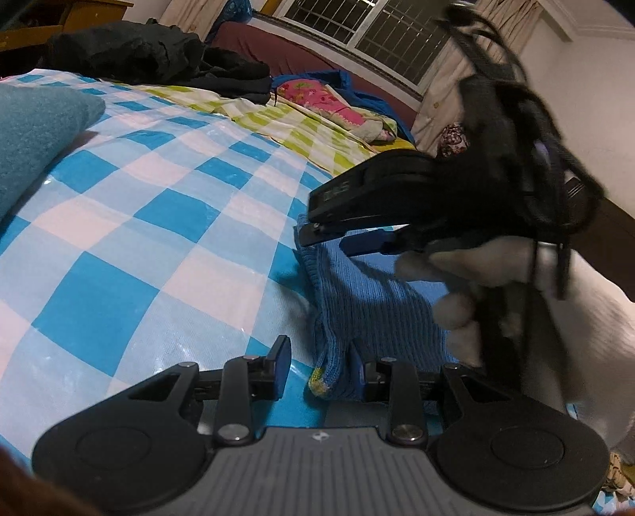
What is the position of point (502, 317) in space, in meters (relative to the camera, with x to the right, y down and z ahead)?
(0.084, 0.020, 0.117)

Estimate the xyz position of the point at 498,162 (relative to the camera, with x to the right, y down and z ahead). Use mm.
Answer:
(71, -45, 96)

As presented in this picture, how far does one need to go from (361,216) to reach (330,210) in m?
0.02

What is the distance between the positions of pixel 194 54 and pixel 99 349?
753mm

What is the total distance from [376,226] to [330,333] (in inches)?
2.77

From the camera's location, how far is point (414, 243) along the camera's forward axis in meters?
0.17

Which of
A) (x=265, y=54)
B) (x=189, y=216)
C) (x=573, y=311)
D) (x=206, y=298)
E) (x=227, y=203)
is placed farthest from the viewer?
(x=265, y=54)

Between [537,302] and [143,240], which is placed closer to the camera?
[537,302]

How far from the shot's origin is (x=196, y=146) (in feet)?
1.06

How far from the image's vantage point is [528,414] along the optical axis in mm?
56

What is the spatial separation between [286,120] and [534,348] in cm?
82.1

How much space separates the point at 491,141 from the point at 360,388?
4.29 inches

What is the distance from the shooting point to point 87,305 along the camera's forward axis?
0.392 feet

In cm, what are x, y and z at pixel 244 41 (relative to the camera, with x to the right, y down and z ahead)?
(-55.4, -171.4, 161.6)

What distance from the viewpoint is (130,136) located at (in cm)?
26.8

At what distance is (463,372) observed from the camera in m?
0.09

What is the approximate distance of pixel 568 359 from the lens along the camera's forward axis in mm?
89

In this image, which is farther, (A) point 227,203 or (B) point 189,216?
(A) point 227,203

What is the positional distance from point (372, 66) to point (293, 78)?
2.277ft

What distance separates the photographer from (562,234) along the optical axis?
0.281ft

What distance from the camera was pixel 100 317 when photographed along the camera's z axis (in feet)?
0.39

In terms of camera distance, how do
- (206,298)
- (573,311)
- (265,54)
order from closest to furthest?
(573,311) → (206,298) → (265,54)

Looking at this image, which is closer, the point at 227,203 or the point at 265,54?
the point at 227,203
